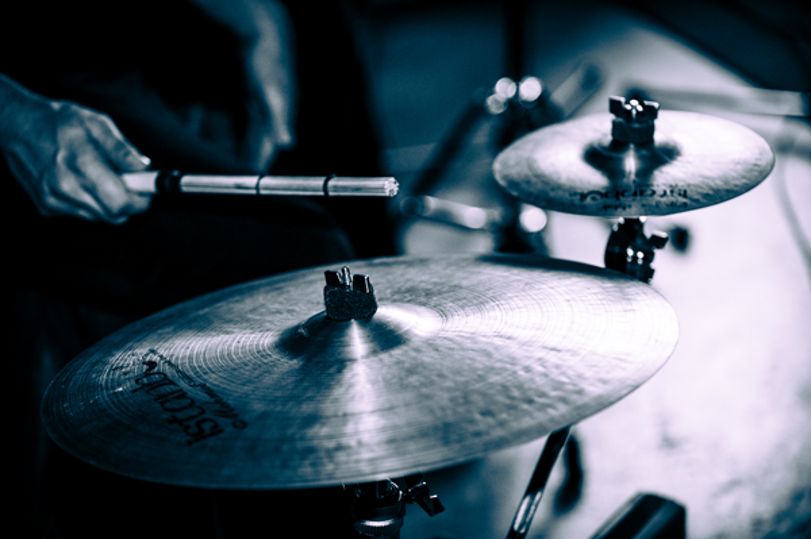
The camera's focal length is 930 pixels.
**Question:** depth of the drumstick seen at (260, 184)
(Unit: mm) Roughly is fine.
**Answer:** 814

**Question:** depth of the spot at (93, 408)
(Unit: mm) Roughly is fine.
**Answer:** 681

**Question:** depth of the spot at (604, 380)
(Unit: mm) Roughly is fine.
**Answer:** 656

**Question:** depth of the spot at (346, 395)
(Unit: mm) Roughly is fine.
**Answer:** 667

